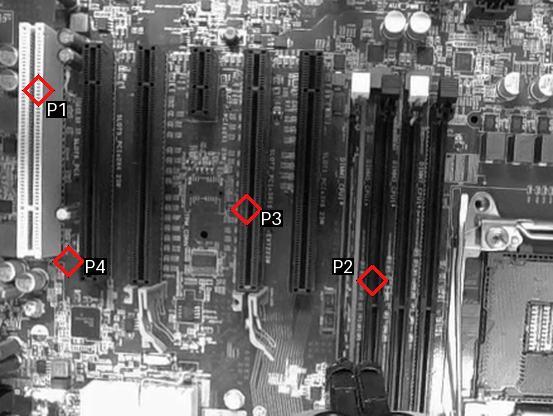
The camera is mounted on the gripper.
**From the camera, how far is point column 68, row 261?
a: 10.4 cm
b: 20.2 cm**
b

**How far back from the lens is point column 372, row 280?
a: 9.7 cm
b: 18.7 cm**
b

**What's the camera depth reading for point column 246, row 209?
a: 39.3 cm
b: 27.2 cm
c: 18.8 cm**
c

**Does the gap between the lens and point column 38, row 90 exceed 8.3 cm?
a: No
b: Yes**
b

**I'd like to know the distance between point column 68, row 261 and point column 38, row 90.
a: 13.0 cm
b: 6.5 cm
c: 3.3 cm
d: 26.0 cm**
b

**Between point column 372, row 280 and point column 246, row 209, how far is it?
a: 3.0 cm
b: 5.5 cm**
b

